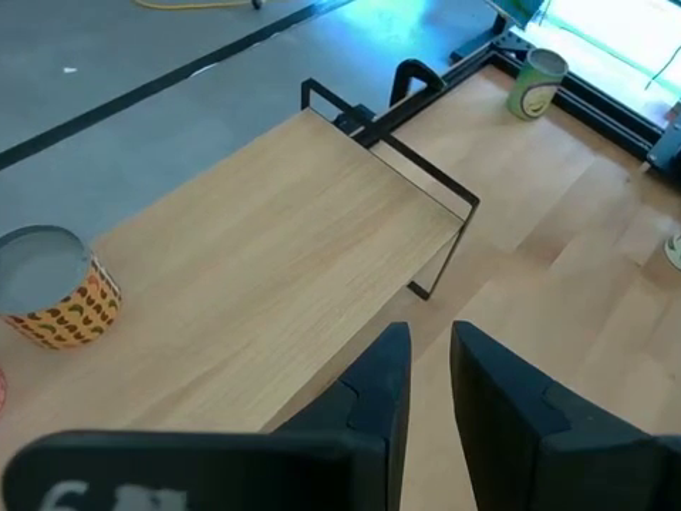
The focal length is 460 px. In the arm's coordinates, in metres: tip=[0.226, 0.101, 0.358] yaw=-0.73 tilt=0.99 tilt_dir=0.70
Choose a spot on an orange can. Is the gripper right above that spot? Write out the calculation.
Orange can: at (46, 286)
Where the gripper would land: (328, 497)
Gap right in the image ≈ -0.182 m
Gap up in the image ≈ 0.098 m
Image right, in the arm's axes = (cos(yaw), sin(yaw)) = (cos(-0.73), sin(-0.73)) = (0.745, -0.667)
Image up, in the arm's axes = (-sin(yaw), cos(yaw)) = (0.667, 0.745)
Move = gap right × image right + gap up × image up = -0.182 × (0.745, -0.667) + 0.098 × (0.667, 0.745) = (-0.070, 0.194) m
Target = tip + move = (0.226, 0.101) + (-0.070, 0.194) = (0.156, 0.295) m
Length of the move = √((-0.070)² + 0.194²) = 0.206 m
Lined up (within 0.02 m)? 0.206 ≥ 0.02, so no
